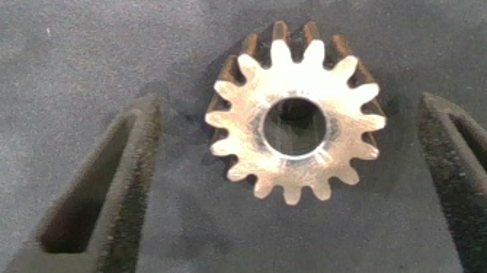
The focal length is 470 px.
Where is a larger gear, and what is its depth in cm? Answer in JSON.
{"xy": [291, 121], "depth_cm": 12.5}
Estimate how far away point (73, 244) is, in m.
0.085
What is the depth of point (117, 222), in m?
0.082
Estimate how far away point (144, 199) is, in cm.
10.3
